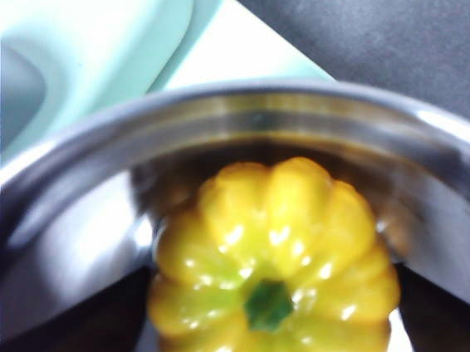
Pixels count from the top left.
Q: In this image, is the glossy yellow ribbed pumpkin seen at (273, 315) less than 1 centimetre from the tips of the fingers? Answer in JSON.
A: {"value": false}
